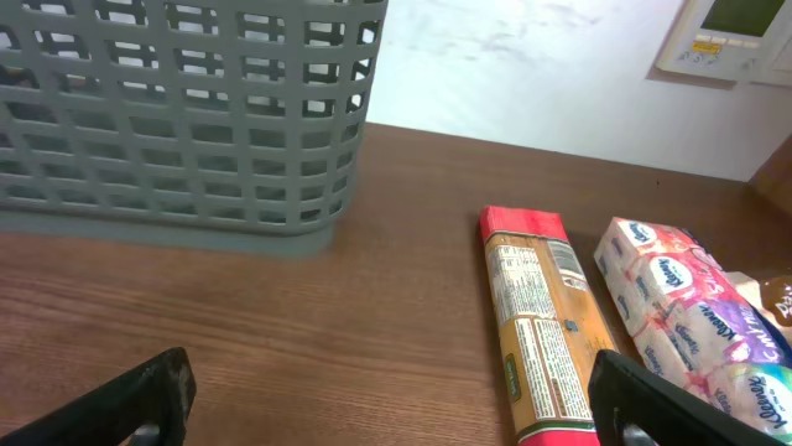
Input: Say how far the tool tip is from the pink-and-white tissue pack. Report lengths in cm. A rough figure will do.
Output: 27
